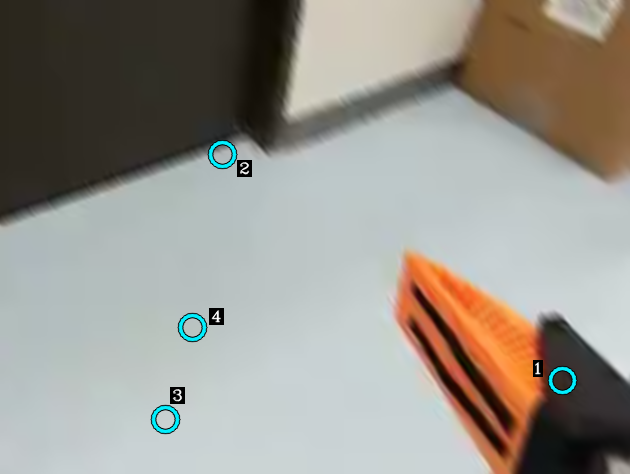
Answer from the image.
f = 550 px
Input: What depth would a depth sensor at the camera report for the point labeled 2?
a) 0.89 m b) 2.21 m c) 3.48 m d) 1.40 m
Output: d) 1.40 m
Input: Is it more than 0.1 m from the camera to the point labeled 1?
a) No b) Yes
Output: b) Yes
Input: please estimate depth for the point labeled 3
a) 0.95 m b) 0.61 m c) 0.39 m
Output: a) 0.95 m
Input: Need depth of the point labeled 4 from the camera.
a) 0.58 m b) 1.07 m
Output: b) 1.07 m
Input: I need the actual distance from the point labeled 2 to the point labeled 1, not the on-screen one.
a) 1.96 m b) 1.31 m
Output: b) 1.31 m
